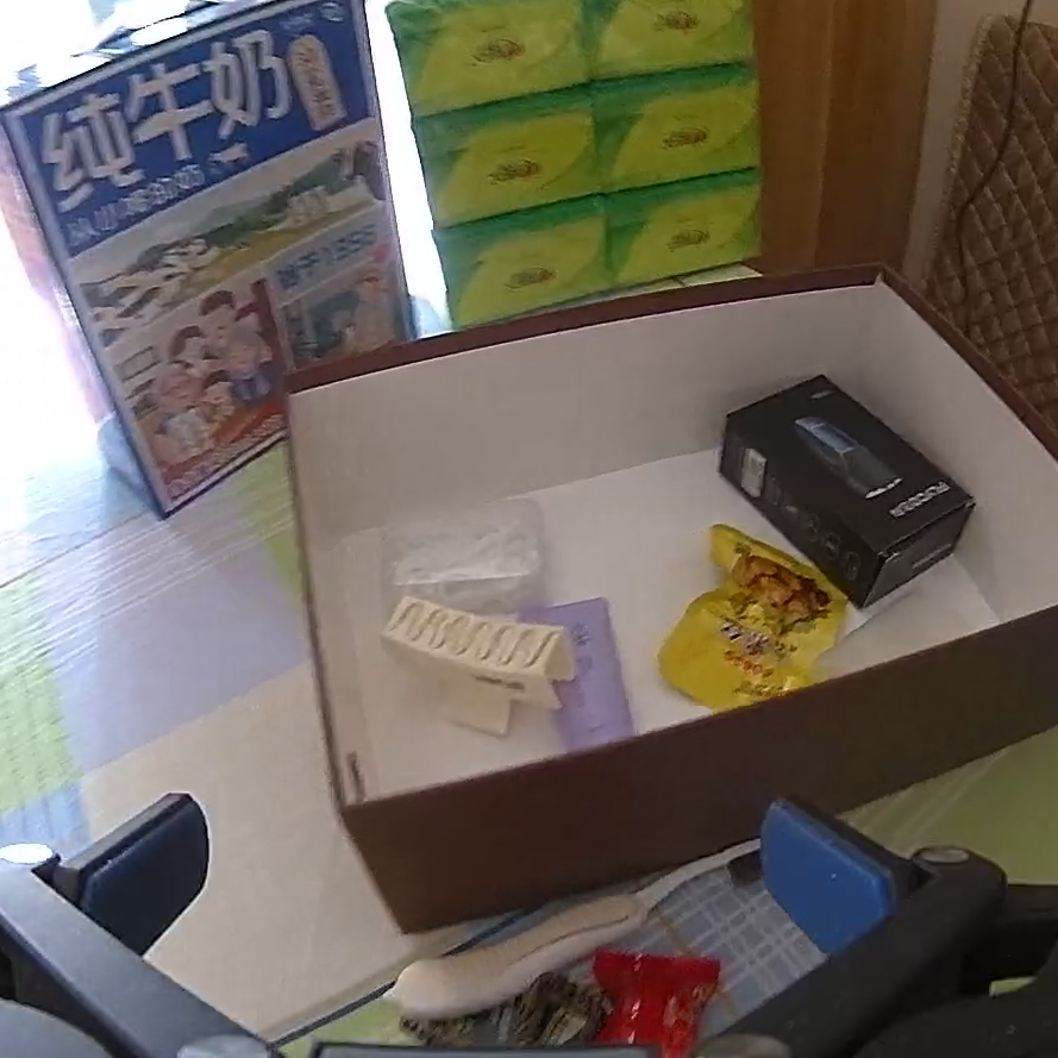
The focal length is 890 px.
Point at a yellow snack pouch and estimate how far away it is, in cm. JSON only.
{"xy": [751, 638], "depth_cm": 41.9}
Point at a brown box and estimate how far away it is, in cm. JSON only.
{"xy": [593, 412], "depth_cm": 48.7}
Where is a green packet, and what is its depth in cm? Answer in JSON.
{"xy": [513, 155], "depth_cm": 55.8}
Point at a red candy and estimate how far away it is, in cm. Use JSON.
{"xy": [658, 997], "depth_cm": 30.4}
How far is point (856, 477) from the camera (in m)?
0.439
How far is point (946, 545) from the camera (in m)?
0.443
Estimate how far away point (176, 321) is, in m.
0.471
